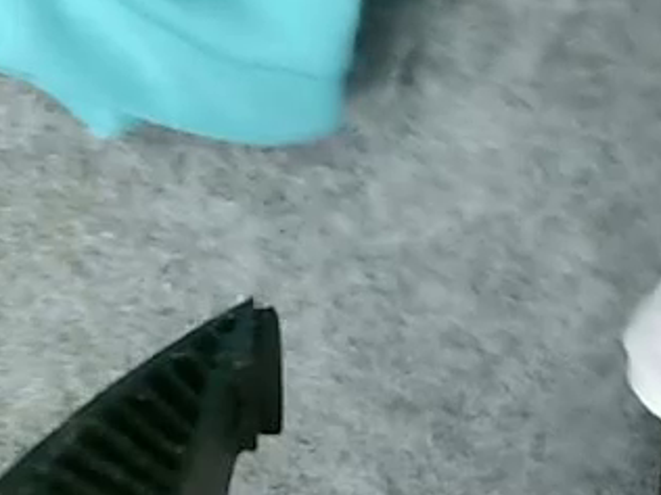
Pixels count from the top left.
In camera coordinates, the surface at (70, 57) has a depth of 6.7 in.
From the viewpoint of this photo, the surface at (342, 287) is 8.0 in away.
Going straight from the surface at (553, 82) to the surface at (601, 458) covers 3.7 in.
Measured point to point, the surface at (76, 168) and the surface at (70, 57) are 1.3 in apart.
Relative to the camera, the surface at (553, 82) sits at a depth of 7.0 in.
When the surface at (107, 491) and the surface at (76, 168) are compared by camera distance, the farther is the surface at (76, 168).
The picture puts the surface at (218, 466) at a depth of 4.4 in.
